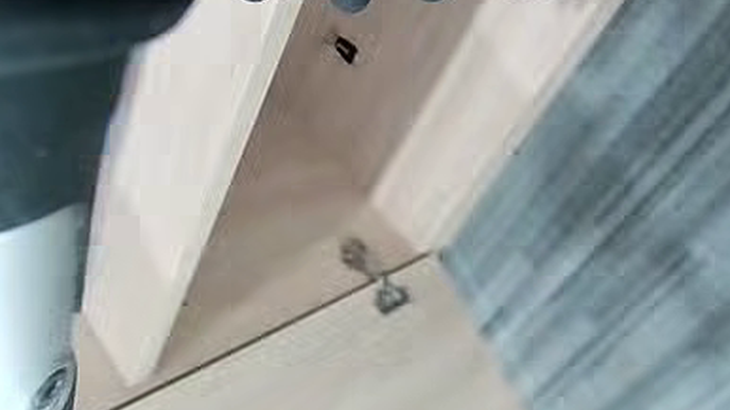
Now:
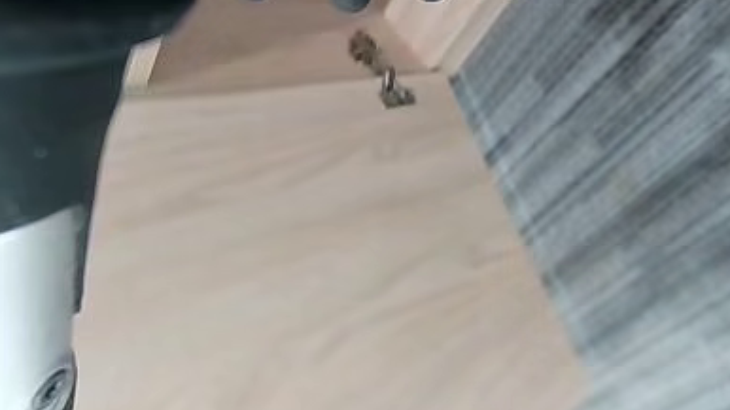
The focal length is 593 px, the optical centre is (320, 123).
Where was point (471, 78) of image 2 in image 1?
[462, 250]
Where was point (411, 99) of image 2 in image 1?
[405, 297]
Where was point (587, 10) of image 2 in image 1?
[564, 197]
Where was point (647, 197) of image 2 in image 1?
[649, 378]
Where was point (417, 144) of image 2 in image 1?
[416, 345]
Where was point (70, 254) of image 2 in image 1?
on the gripper
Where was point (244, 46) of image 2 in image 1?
[238, 287]
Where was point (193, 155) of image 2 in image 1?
out of view
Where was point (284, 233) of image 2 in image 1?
out of view
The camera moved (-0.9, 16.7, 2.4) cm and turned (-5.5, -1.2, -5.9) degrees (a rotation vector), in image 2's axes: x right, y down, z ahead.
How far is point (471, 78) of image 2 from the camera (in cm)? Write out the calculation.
Match in image 1: (462, 250)
Lens distortion: small
With the camera's turn undone = (462, 250) rotated by (5.5, 1.2, 5.9) degrees = (462, 206)
Parallax in y = 206 - 78 = 128 px
Pixels from centre = 206 - 123 = 83 px
Depth = (focal length * move down - pixels from centre * move ahead) / parallax = (593 * 16.7 - 83 * 2.4) / 128 = (9903.1 - 199.2) / 128 = 9703.9 / 128 = 75.8 cm
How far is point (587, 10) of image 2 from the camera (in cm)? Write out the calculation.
Match in image 1: (564, 197)
Lens distortion: small
With the camera's turn undone = (564, 197) rotated by (5.5, 1.2, 5.9) degrees = (570, 165)
Parallax in y = 165 - 10 = 155 px
Pixels from centre = 165 - 123 = 42 px
Depth = (focal length * move down - pixels from centre * move ahead) / parallax = (593 * 16.7 - 42 * 2.4) / 155 = (9903.1 - 100.8) / 155 = 9802.3 / 155 = 63.2 cm
